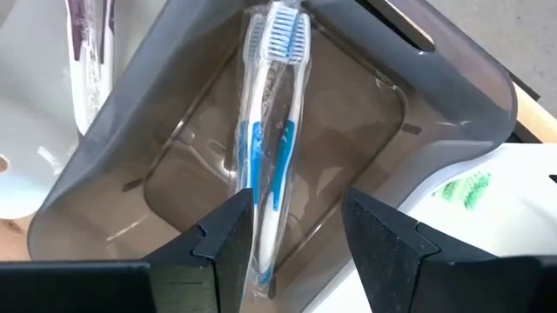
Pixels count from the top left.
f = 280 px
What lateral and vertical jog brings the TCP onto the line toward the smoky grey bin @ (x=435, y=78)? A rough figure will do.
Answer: Approximately 7 cm right and 4 cm up.
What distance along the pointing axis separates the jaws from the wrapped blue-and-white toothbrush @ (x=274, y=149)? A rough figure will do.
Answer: 8 cm forward.
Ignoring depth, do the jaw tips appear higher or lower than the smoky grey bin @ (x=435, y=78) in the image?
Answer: In the image, the jaw tips appear lower than the smoky grey bin @ (x=435, y=78).
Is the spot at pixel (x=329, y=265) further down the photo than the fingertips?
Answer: Yes.
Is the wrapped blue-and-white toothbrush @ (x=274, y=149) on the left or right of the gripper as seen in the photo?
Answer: The answer is left.
